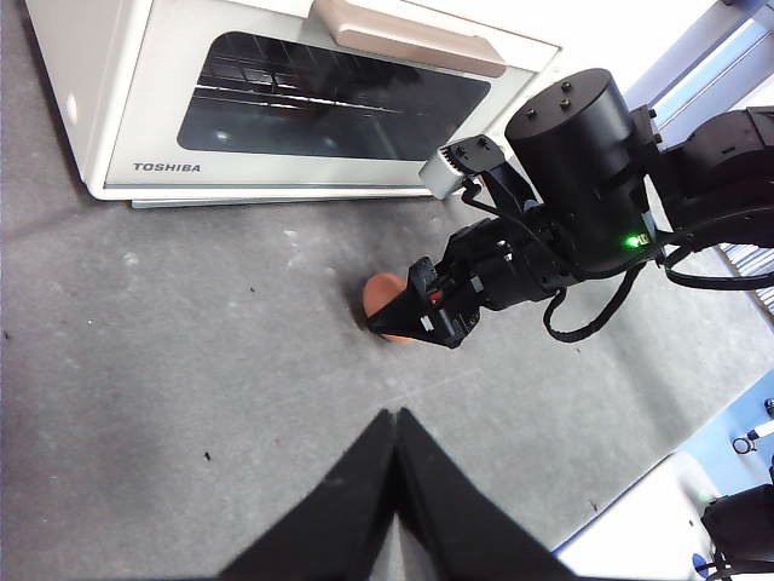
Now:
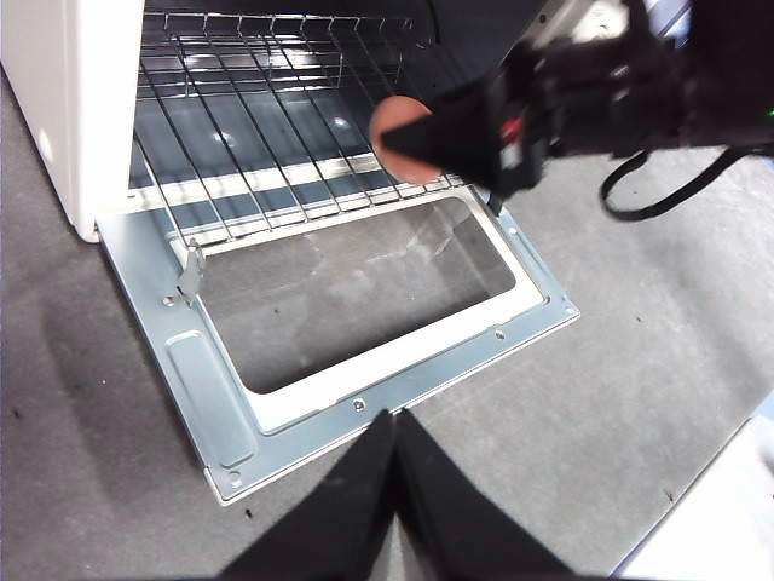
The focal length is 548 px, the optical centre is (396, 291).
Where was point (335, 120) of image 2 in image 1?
[326, 139]
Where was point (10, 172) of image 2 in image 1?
[28, 134]
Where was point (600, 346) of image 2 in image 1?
[542, 367]
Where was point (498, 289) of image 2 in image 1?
hidden
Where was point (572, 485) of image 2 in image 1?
[506, 482]
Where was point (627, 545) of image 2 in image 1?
[551, 542]
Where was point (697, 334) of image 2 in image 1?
[630, 372]
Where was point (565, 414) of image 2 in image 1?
[505, 419]
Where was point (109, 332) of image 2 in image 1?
[100, 281]
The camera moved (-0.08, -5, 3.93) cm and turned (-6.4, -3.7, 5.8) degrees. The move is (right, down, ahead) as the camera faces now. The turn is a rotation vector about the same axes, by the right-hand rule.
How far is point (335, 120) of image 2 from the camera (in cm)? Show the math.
Match in image 1: (326, 139)
Lens distortion: small
Without the rotation = (326, 139) rotated by (6.4, 3.7, -5.8) degrees = (341, 79)
Disparity in y = 79 − 120 = -41 px
Pixels from centre = 79 − 291 = -212 px
Depth = (focal length × move down − pixels from centre × move ahead) / disparity = (548 × (-5) − (-212) × 3.93) / (-41) = (-2740 − (-833.16)) / (-41) = -1906.84 / (-41) = 46.5 cm
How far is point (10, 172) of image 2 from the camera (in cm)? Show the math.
Match in image 1: (28, 134)
Lens distortion: small
Without the rotation = (28, 134) rotated by (6.4, 3.7, -5.8) degrees = (49, 110)
Disparity in y = 110 − 172 = -62 px
Pixels from centre = 110 − 291 = -181 px
Depth = (focal length × move down − pixels from centre × move ahead) / disparity = (548 × (-5) − (-181) × 3.93) / (-62) = (-2740 − (-711.33)) / (-62) = -2028.67 / (-62) = 32.7 cm
